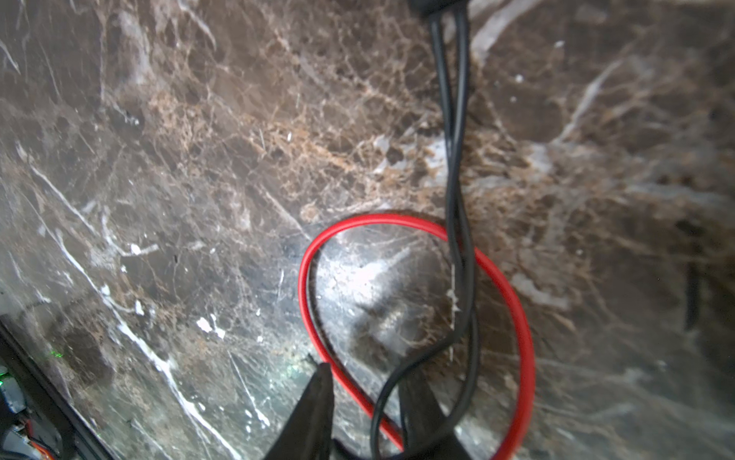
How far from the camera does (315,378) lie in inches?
3.22

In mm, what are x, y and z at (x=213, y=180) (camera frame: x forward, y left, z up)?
(118, 70, 20)

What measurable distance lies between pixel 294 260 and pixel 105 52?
142 millimetres

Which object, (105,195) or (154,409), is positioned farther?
(154,409)

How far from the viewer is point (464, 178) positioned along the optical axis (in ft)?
0.25

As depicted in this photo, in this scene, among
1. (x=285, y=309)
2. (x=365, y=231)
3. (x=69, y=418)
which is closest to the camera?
(x=365, y=231)

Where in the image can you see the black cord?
(457, 199)

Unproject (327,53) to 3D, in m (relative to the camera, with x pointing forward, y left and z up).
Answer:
(0.086, 0.013, 0.054)

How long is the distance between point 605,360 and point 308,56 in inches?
4.95

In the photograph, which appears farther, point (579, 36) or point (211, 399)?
point (211, 399)

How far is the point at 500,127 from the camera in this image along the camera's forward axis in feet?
0.23

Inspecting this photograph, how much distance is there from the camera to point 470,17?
0.07 m

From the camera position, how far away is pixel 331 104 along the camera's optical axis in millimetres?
89

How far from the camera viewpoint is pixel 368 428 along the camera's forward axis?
11.0cm

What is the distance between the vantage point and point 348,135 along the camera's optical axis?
0.09 meters

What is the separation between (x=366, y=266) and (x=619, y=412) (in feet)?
0.27

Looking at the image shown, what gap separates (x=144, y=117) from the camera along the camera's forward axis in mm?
129

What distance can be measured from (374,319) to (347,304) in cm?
1.2
